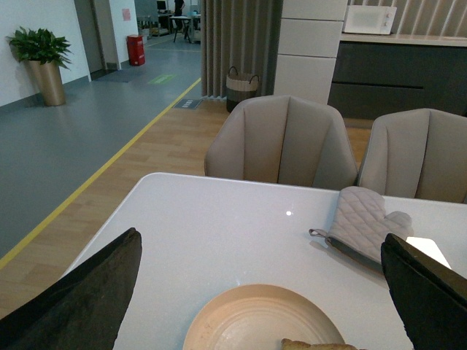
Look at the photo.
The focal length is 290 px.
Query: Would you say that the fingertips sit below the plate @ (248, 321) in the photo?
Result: no
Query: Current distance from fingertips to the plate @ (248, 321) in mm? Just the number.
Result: 405
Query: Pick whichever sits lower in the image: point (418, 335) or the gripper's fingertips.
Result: point (418, 335)
